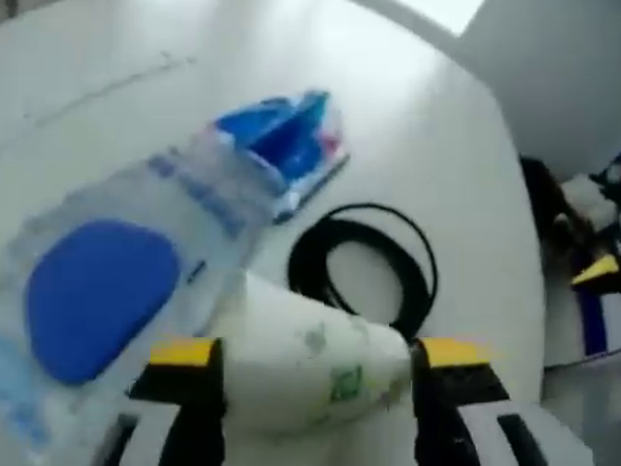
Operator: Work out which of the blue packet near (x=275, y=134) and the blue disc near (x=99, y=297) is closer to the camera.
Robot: blue disc
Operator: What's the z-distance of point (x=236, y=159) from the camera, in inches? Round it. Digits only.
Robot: 7
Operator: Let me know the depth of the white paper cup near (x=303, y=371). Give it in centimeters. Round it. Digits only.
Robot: 10
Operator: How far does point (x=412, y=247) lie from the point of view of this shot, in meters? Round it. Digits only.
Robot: 0.25
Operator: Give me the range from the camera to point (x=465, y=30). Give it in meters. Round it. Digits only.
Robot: 1.46
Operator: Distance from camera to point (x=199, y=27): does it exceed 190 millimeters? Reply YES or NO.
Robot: YES.
